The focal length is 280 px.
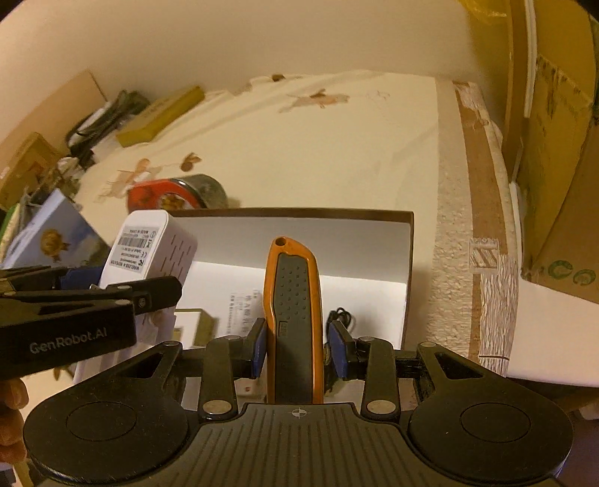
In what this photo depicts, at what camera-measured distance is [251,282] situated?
1.227 ft

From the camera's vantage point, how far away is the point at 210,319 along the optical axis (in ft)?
1.11

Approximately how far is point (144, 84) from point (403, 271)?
5.058ft

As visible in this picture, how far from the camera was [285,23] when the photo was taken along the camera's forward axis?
0.68m

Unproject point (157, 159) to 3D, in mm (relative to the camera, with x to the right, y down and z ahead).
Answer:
(-440, -311, 759)

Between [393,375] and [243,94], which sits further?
[243,94]

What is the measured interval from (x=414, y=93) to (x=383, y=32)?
24.6cm

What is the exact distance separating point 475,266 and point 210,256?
0.36 meters

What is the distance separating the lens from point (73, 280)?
0.467ft

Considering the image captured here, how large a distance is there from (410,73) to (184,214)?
0.79m

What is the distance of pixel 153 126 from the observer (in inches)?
34.99

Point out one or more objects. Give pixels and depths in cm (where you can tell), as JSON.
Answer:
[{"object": "thin black cord", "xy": [342, 318]}, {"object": "repeater", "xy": [150, 255], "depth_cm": 15.3}]

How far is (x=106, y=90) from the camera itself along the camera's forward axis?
1.22 metres

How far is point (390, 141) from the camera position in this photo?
1.595ft

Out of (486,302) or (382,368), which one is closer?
(382,368)

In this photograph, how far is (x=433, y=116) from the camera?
0.50m

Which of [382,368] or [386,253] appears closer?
[382,368]

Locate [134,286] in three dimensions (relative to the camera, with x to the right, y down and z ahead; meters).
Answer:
(-0.084, 0.014, 0.126)
